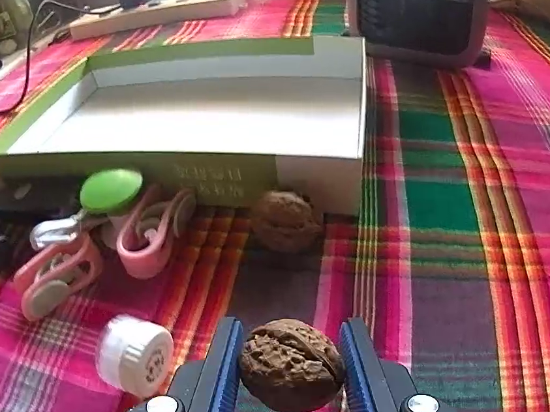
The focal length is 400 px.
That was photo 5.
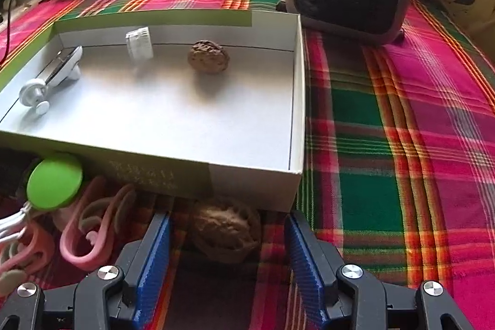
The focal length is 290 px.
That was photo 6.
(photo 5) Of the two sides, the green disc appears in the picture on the left.
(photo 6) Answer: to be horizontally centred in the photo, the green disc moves right.
